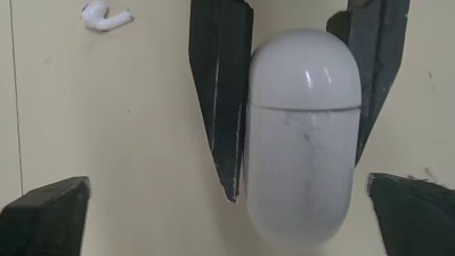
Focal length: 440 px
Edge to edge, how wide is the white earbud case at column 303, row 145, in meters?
0.023 m
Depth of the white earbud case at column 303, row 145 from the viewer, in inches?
Somewhere near 3.5 in.
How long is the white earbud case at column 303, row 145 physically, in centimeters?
Estimated 4.9 cm.
